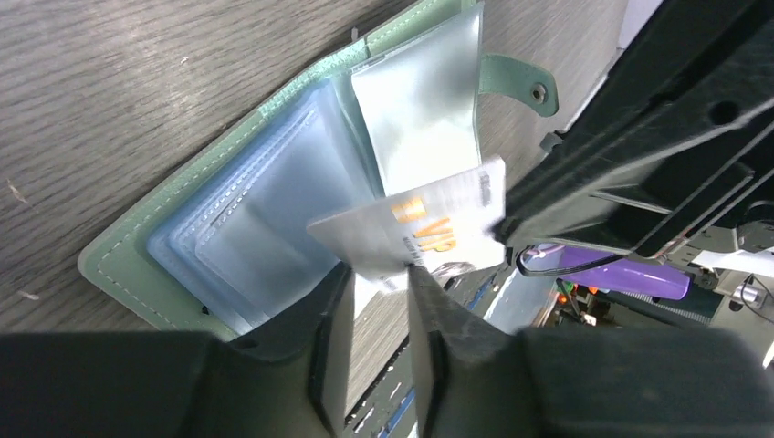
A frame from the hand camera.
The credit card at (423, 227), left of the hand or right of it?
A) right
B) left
A
